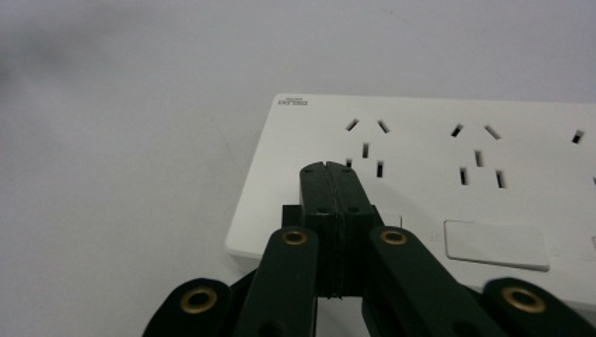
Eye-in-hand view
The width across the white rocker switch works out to 1.4 cm.
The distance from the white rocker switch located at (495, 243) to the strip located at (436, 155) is 3.9 cm.
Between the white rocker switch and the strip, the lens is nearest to the white rocker switch.
